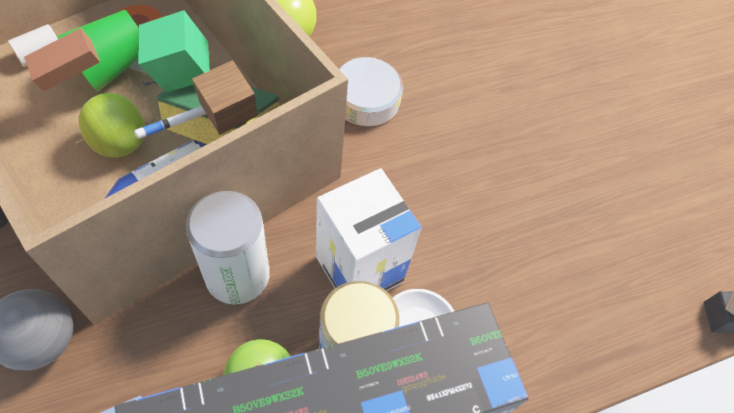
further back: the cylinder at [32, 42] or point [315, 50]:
cylinder at [32, 42]
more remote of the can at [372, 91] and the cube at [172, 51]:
can
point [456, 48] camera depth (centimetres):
83.4
